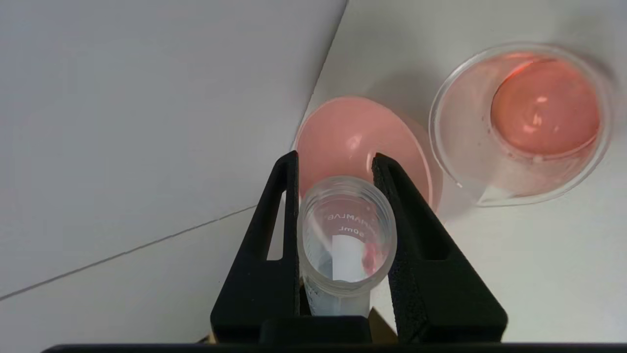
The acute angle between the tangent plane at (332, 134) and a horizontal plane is 55°.
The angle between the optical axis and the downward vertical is 47°.
